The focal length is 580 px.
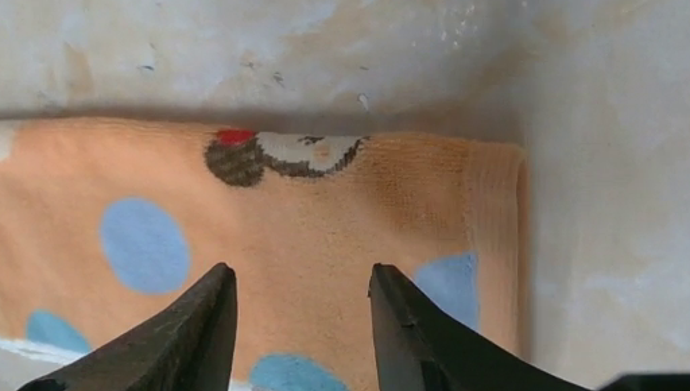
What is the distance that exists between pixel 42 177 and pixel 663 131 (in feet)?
0.746

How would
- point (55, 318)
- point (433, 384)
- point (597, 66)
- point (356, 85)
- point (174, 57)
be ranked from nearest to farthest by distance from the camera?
point (433, 384), point (597, 66), point (356, 85), point (174, 57), point (55, 318)

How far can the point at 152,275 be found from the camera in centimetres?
23.9

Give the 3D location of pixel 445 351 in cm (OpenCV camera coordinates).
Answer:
(1.5, 2.3, 8.8)

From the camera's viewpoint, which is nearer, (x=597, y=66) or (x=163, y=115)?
(x=597, y=66)

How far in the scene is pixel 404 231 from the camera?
0.178 metres

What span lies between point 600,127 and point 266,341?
142 millimetres

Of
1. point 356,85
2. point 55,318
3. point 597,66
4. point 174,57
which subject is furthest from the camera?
point 55,318

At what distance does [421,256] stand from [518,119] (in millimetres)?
50

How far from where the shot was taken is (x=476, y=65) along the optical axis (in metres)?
0.165

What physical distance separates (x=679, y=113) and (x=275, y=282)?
137 millimetres

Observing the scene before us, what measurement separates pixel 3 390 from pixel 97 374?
0.321m

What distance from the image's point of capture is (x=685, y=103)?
0.489 feet

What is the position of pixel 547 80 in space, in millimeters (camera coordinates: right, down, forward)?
(55, -31, 159)

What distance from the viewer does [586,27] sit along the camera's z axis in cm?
15.1

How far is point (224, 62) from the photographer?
0.195 m

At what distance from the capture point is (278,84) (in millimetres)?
190

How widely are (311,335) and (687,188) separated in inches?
5.16

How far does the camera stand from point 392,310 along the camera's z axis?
11.0 cm

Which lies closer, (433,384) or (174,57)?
(433,384)

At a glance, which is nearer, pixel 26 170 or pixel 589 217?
pixel 589 217

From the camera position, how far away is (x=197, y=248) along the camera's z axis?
223mm

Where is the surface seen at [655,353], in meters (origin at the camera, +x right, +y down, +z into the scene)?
(0.093, 0.047, 0.177)
